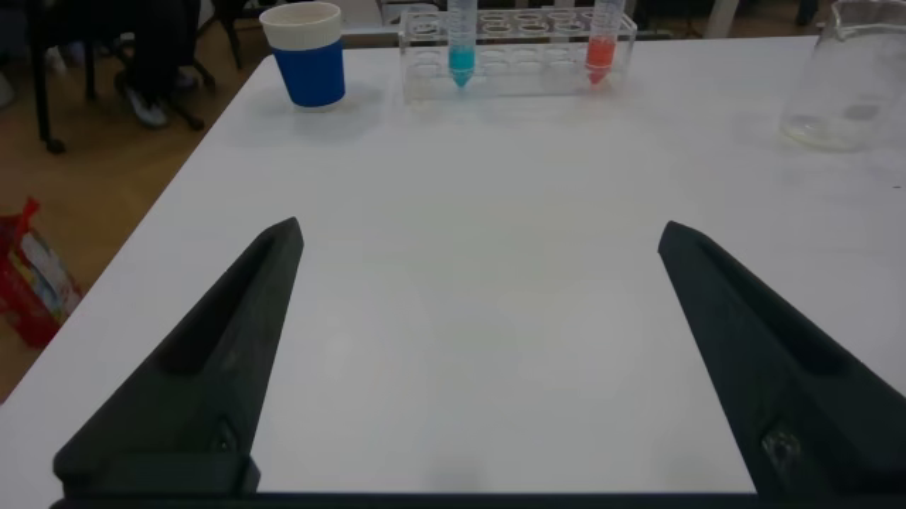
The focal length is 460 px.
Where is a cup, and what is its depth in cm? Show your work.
Pixel: (303, 26)
Endpoints: (276, 58), (342, 54)
Size in pixels = sqrt((342 - 276)^2 + (58 - 54)^2) = 66 px
True size: about 6.4 cm
Depth = focal length * true size / size in pixels = 460 * 6.4 / 66 = 44.6 cm
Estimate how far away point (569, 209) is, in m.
0.355
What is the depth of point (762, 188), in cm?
37.0
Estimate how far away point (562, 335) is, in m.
0.271
